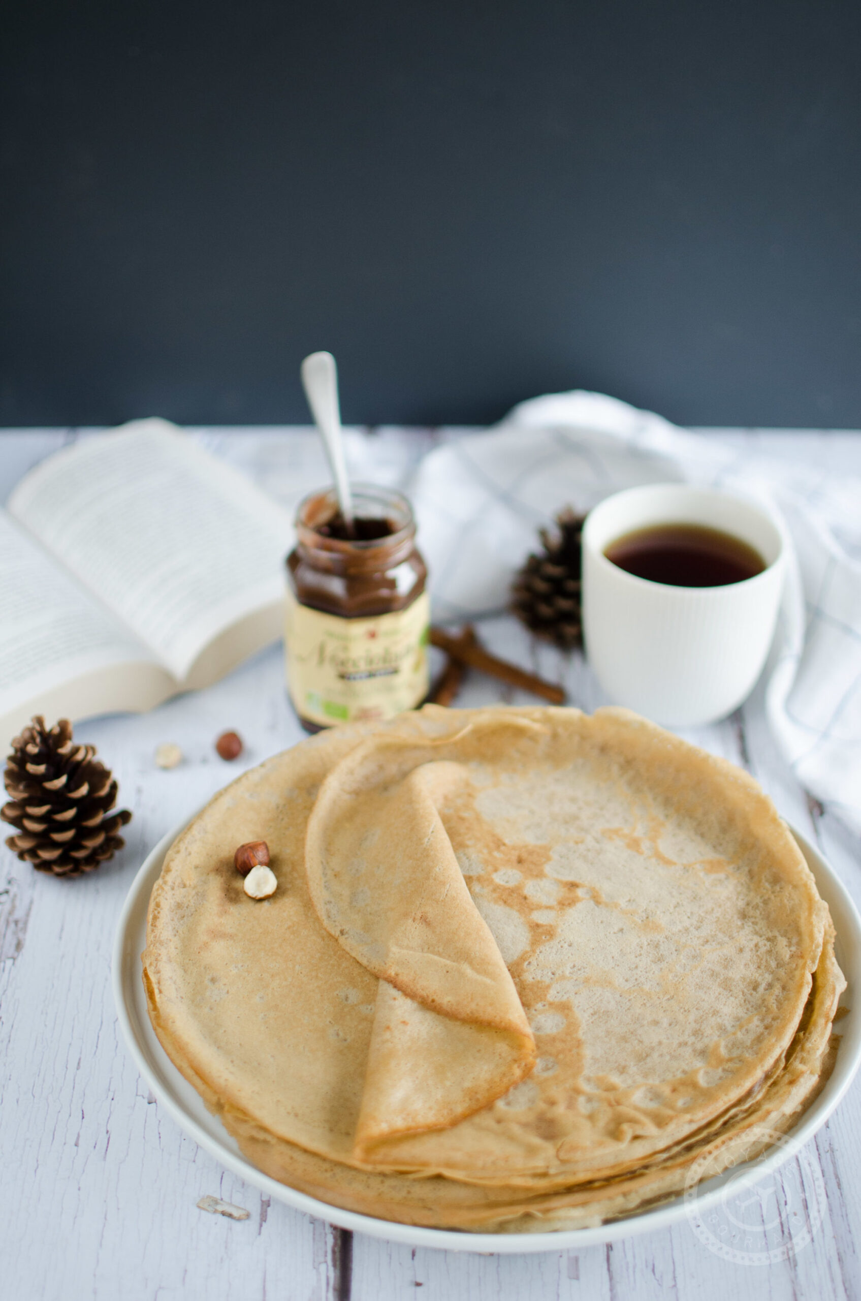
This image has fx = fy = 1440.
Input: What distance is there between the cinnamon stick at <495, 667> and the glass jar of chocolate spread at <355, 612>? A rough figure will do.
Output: distance from the cinnamon stick at <495, 667> to the glass jar of chocolate spread at <355, 612> is roughly 4 in
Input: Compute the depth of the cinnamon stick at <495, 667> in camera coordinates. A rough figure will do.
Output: The depth at the cinnamon stick at <495, 667> is 29 in.
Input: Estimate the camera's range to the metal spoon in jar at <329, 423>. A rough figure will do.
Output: The metal spoon in jar at <329, 423> lies at roughly 26 in from the camera.
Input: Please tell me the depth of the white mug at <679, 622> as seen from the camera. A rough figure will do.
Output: Seen from the camera, the white mug at <679, 622> lies at a depth of 26 in.
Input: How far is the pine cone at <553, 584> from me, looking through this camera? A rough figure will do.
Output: Along the camera's viewing axis, the pine cone at <553, 584> is 29 in out.
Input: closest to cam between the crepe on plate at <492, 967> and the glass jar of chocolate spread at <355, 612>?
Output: From the camera's viewpoint, the closer of the crepe on plate at <492, 967> and the glass jar of chocolate spread at <355, 612> is the crepe on plate.
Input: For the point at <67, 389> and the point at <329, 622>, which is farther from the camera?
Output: Ranking the point at <67, 389> and the point at <329, 622> by depth, the farther comes out as the point at <67, 389>.
